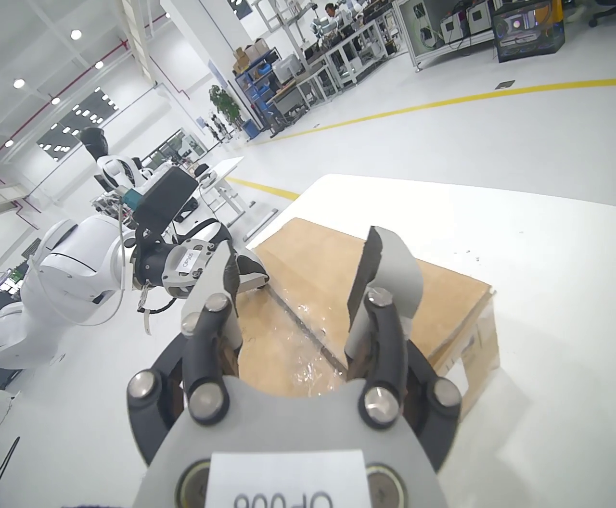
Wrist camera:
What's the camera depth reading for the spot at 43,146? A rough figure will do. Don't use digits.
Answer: five hundred forty-nine centimetres
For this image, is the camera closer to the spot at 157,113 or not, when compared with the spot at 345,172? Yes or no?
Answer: no
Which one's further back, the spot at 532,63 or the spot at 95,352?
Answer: the spot at 95,352
